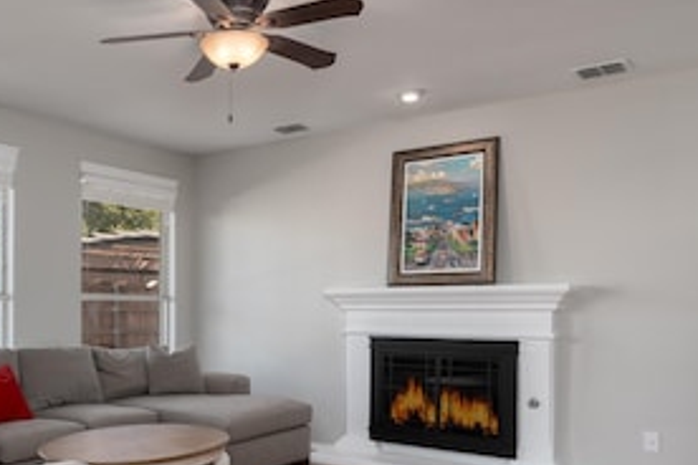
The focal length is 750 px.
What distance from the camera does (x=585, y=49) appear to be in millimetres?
4529

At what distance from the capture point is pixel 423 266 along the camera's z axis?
5.56m

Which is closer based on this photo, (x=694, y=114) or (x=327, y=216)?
(x=694, y=114)

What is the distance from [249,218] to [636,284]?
2.96 meters

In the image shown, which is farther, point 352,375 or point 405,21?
point 352,375

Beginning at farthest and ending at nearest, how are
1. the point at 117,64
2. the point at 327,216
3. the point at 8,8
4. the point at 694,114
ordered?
1. the point at 327,216
2. the point at 694,114
3. the point at 117,64
4. the point at 8,8

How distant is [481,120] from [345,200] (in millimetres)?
1135

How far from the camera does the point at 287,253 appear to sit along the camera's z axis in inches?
247

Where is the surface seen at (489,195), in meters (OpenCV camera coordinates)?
(0.88, -0.22, 5.43)

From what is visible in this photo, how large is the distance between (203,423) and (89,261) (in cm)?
192

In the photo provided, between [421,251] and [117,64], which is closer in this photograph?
[117,64]

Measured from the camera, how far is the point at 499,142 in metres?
5.48

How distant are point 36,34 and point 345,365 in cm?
335

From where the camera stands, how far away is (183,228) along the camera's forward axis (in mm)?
6656

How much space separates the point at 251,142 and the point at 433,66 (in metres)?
2.17

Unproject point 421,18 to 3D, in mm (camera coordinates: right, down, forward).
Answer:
(299, -1007, 3879)

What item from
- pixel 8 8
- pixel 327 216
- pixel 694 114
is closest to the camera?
pixel 8 8

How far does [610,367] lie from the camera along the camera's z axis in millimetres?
5085

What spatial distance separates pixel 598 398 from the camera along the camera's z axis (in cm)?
510

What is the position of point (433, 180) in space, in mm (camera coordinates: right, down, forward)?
(542, -346, 5646)

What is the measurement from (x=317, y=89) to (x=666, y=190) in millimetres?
2149

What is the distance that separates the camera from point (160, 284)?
647 centimetres

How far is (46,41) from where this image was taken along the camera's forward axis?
3782 mm
